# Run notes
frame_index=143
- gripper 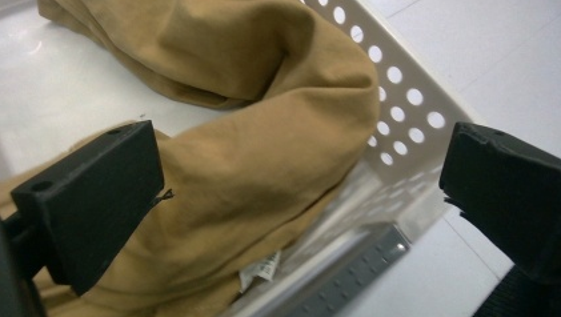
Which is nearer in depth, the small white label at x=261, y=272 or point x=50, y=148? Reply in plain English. The small white label at x=261, y=272 is the nearer one.
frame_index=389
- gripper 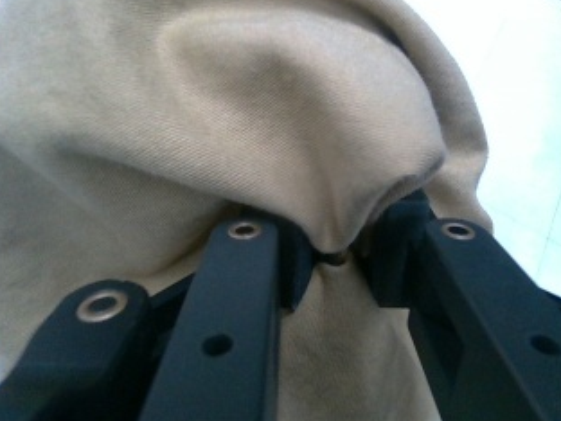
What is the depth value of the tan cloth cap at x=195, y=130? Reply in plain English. Maybe 8.2 centimetres.
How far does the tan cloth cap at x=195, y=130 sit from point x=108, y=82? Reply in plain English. Roughly 2.1 centimetres.
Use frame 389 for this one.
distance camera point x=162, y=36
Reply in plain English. The camera is 8.6 centimetres from point x=162, y=36.
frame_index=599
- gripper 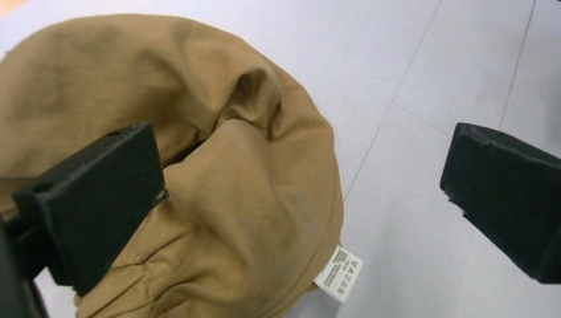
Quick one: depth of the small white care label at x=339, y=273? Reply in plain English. Its depth is about 14.4 centimetres.
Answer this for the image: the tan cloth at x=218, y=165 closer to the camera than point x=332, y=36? yep
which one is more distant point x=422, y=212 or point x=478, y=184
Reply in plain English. Farther: point x=422, y=212
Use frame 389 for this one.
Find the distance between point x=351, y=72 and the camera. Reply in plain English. About 7.9 centimetres from the camera.
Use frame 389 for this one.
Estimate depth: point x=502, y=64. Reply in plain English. Estimated at 31.9 centimetres.
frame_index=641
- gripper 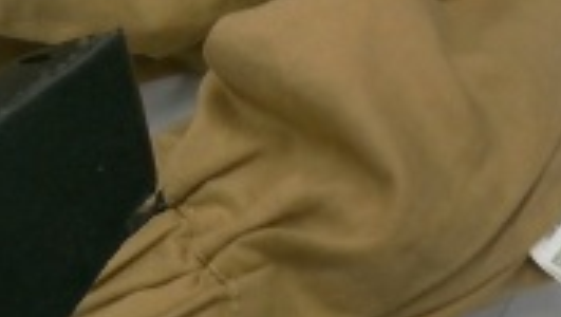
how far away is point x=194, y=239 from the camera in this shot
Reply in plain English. Around 15.8 centimetres.
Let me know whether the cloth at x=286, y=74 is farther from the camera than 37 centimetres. nope
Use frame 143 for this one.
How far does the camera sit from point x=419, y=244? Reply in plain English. It's 18.6 centimetres away.
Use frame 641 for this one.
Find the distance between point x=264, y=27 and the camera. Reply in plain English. I'd say 15.7 centimetres.
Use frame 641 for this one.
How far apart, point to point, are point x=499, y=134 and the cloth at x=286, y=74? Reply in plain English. It's about 4.8 centimetres.
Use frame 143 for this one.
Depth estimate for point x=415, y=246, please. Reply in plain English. Estimated at 18.5 centimetres.
